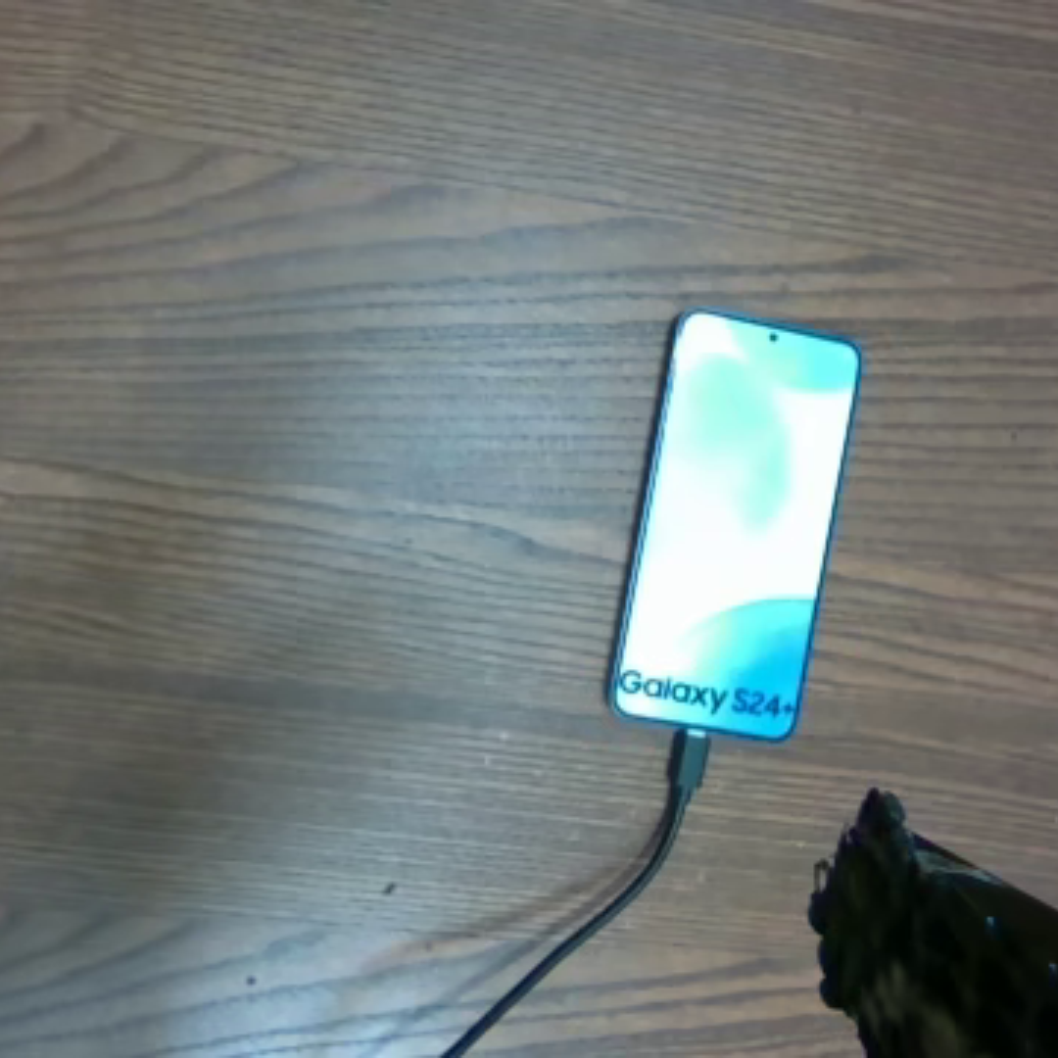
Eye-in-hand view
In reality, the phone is 7.6 centimetres wide.
